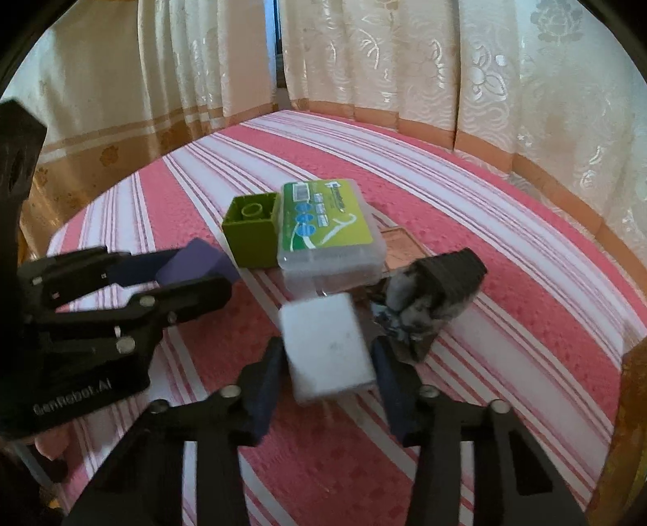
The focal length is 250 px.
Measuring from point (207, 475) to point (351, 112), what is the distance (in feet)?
1.633

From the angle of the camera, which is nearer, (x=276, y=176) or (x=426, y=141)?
(x=276, y=176)

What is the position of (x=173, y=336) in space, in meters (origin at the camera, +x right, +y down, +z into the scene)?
(-0.095, 0.045, 0.133)

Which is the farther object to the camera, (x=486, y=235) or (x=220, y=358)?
(x=486, y=235)

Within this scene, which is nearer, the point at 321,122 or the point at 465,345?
the point at 465,345

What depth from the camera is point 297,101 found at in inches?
18.94

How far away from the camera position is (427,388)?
0.239 feet

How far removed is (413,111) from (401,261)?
0.298 m

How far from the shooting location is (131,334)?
68 millimetres

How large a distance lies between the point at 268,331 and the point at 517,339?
15.6cm

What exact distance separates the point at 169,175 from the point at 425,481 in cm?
41.0

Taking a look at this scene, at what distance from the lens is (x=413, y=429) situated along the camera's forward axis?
5.9cm

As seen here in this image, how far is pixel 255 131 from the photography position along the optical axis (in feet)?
1.295

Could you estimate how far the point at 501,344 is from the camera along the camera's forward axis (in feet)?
0.391

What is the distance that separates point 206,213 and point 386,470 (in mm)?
244

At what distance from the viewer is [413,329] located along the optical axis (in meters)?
0.103

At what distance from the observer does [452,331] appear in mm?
129

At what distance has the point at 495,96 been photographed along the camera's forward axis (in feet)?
0.654

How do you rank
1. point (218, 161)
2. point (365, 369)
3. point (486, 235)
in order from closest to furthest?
point (365, 369)
point (486, 235)
point (218, 161)

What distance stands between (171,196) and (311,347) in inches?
10.24

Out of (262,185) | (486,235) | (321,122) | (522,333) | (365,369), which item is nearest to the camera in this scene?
(365,369)

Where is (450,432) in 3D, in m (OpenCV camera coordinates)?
(0.036, 0.047, 0.052)

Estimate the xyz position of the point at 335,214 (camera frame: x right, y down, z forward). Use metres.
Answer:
(0.006, -0.026, 0.132)
